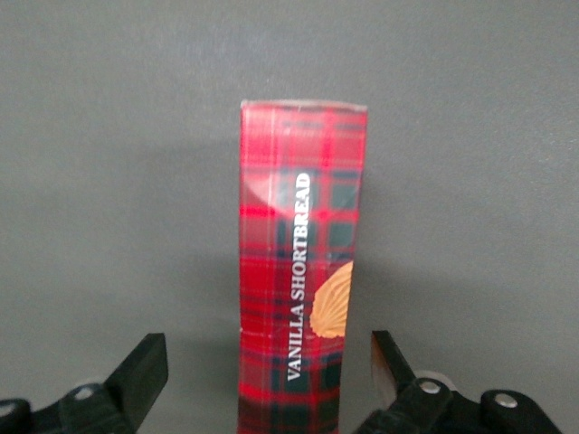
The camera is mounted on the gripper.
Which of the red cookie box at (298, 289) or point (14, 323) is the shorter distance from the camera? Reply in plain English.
Between the red cookie box at (298, 289) and point (14, 323), the one closer to the camera is the red cookie box at (298, 289).

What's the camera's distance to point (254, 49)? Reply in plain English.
The scene depth at point (254, 49) is 20.2 centimeters.

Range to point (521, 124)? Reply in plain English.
The camera sees point (521, 124) at a depth of 20.7 centimeters.

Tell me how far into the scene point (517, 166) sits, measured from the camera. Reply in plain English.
In this image, the depth of point (517, 166) is roughly 21.0 centimeters.

